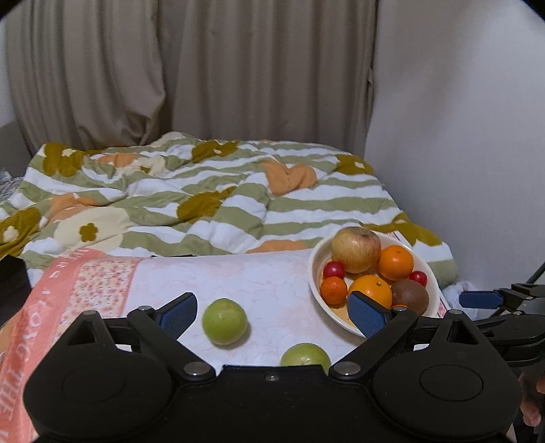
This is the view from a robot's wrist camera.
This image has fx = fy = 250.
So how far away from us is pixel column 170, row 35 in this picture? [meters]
0.903 meters
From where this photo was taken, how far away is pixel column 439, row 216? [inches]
32.3 inches
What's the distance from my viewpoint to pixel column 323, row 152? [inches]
46.5 inches
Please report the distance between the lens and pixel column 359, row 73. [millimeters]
1109 millimeters
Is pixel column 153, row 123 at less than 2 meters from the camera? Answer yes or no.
yes
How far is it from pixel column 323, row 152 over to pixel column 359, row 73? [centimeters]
52.5 centimeters
